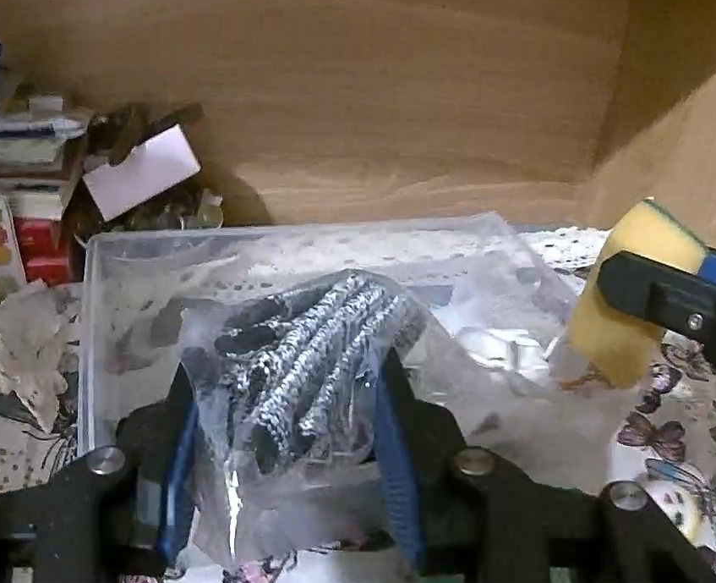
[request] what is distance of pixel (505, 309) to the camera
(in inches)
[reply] The camera is 13.4 inches from pixel (505, 309).
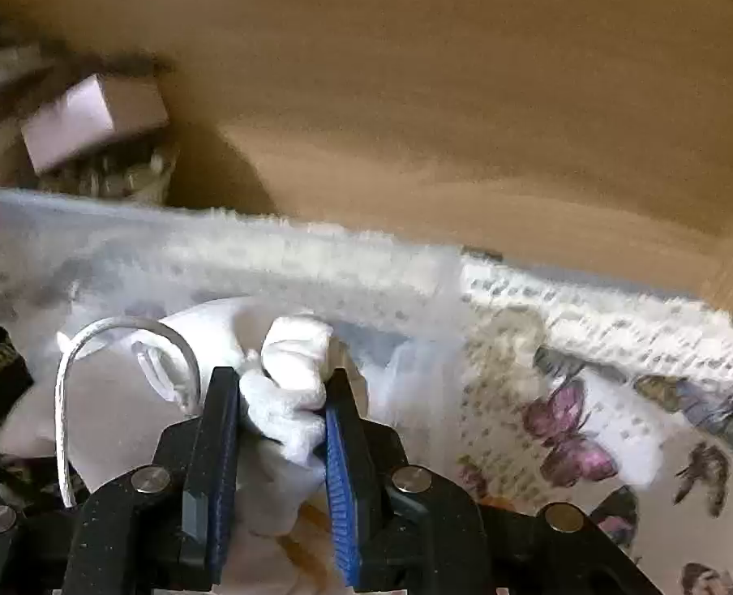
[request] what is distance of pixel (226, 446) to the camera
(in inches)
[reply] The camera is 3.3 inches from pixel (226, 446).
